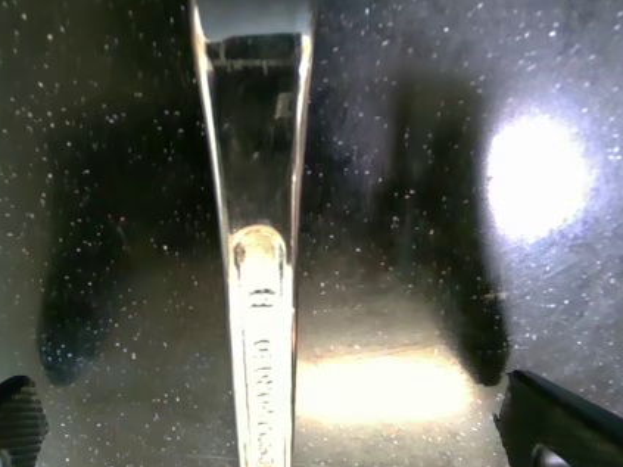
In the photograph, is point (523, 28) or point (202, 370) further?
point (202, 370)

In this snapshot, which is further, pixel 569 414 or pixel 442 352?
pixel 442 352

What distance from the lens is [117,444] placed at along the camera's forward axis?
0.107m

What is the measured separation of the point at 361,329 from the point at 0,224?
0.235ft

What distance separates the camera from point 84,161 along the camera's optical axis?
7.7 cm

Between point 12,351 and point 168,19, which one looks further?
point 12,351

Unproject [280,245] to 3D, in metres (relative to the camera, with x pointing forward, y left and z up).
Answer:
(0.084, 0.006, -0.002)

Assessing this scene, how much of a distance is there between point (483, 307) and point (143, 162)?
70 mm

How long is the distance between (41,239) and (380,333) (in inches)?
2.67

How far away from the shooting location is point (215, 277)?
8.8cm

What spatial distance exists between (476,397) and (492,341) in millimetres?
15

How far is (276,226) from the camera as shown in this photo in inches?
3.29

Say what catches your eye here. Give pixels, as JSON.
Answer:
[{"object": "silver wrench", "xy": [258, 258]}]

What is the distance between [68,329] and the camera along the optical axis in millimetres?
91

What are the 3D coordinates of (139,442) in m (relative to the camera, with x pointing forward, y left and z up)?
(0.107, 0.040, -0.048)

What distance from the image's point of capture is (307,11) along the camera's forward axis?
7.0cm

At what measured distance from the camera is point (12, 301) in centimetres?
8.8

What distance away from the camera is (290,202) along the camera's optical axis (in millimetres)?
83
